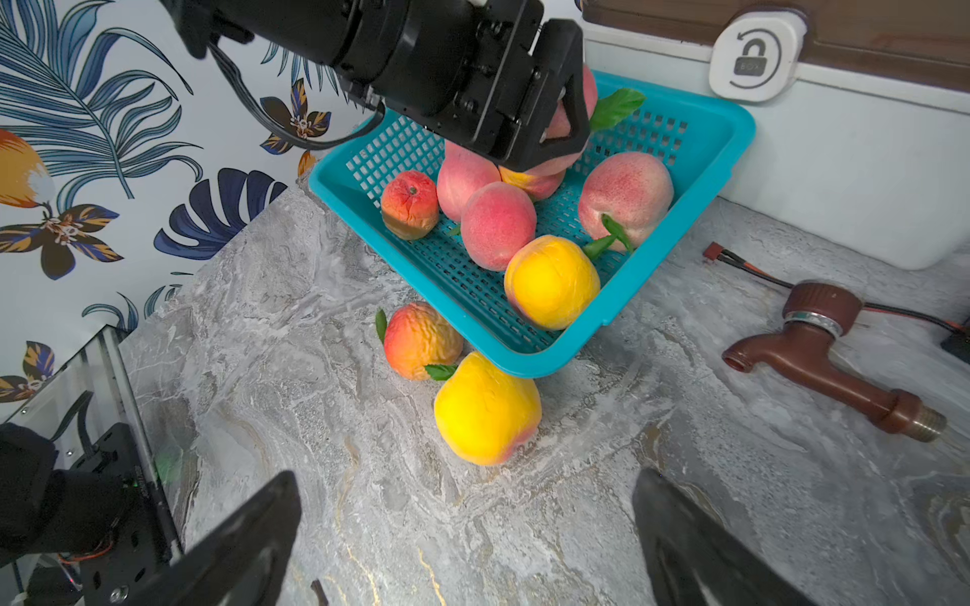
The planar move that aligns the end effector with the teal basket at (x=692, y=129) is 181mm to the right and 78mm up.
Depth-wise, along the approach, the teal basket lies in front of the fingers by 247mm.
The brown tap lies ahead of the gripper tips, along the gripper axis, by 147mm.
The off-center distance of the brown tap from the gripper centerline is 243mm to the right.
